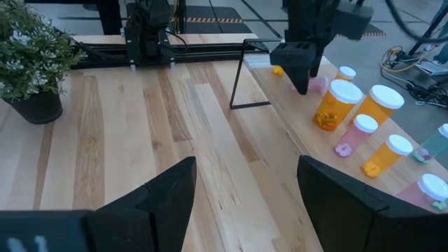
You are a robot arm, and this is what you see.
**Please report the offset of the pink bottle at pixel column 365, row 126 from the fingertips as a signed x, y, z triple in cm along the camera axes x right, y up, z backward.**
[15.6, 2.0, -16.3]

